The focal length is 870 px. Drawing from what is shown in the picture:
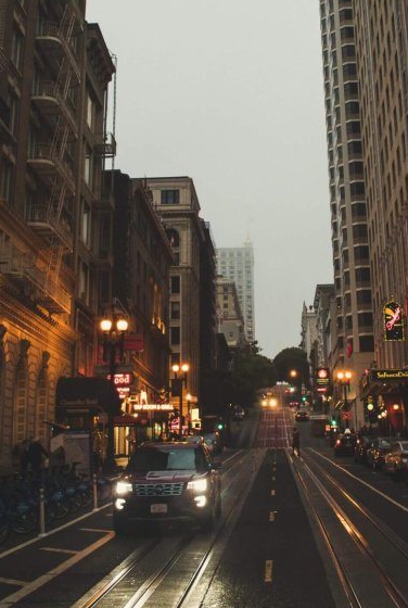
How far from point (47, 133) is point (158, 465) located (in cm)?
2971

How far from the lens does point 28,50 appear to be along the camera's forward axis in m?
42.0

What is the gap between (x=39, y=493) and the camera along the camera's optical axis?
2156 centimetres

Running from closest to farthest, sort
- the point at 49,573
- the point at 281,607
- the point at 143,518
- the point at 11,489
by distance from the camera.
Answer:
the point at 281,607 → the point at 49,573 → the point at 143,518 → the point at 11,489

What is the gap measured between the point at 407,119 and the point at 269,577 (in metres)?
51.9

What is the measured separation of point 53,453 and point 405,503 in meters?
15.7

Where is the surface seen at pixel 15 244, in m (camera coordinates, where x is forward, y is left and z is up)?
(40.66, 8.60, 2.76)

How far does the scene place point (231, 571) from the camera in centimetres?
1441

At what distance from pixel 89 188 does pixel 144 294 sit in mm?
23362

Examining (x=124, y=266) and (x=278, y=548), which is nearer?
(x=278, y=548)

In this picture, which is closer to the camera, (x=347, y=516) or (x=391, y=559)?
(x=391, y=559)

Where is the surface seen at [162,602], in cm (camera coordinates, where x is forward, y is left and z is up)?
(1205, 53, -388)

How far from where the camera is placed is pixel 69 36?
1876 inches

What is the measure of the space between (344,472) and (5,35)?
83.6 ft

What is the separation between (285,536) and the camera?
18.7 meters

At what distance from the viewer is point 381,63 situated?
75346 millimetres

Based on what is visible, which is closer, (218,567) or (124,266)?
(218,567)

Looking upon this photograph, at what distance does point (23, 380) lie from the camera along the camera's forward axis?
41.2m

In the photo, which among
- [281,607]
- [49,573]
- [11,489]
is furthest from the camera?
[11,489]

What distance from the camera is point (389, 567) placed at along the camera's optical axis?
46.6 feet

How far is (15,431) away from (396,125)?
4171cm

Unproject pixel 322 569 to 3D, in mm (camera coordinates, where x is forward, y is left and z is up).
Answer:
(14317, -1904, -4185)

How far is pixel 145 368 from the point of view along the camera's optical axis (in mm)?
77839
